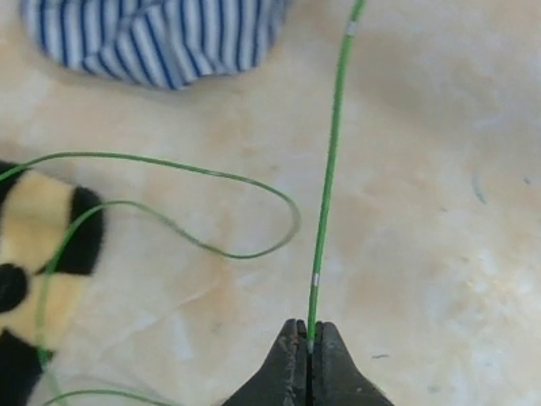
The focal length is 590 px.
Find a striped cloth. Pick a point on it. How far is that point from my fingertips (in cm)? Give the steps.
Where the fingertips would meet: pixel (311, 338), depth: about 14.9 cm
Striped cloth: pixel (152, 10), depth: about 28.4 cm
Forward = object depth - fingertip depth = 28.4 - 14.9 = 13.5 cm
Right of the fingertips: about -7.8 cm
Down from the fingertips: about -14.2 cm
Straight-line distance = sqrt(forward^2 + right^2 + down^2) = sqrt(13.5^2 + (-7.8)^2 + (-14.2)^2) = 21.1 cm
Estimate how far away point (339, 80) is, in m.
0.317
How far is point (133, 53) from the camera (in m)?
0.287
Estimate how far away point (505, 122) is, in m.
0.319
